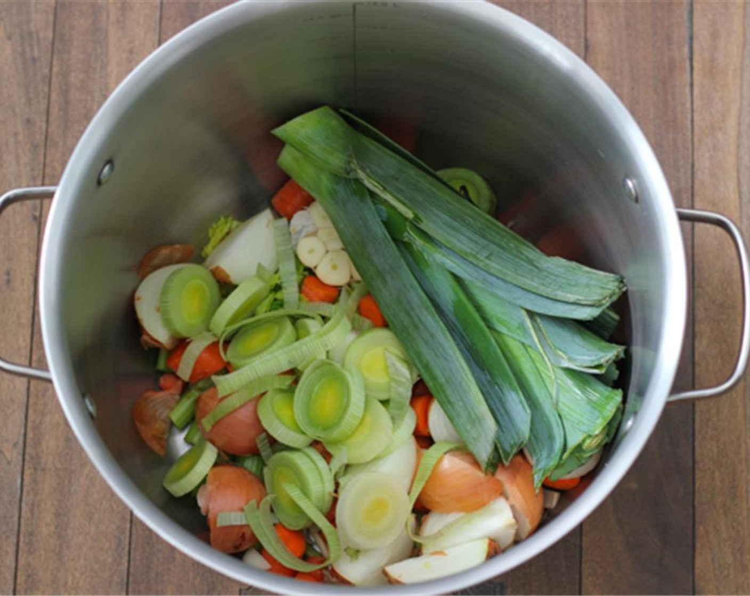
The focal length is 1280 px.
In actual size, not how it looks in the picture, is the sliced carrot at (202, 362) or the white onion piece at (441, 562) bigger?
The white onion piece is the bigger object.
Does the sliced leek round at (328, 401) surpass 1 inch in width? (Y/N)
Y
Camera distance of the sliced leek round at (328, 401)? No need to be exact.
28 inches from the camera.
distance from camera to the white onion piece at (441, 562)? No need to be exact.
It's about 27 inches away.
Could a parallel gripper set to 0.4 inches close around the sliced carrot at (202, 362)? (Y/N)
N
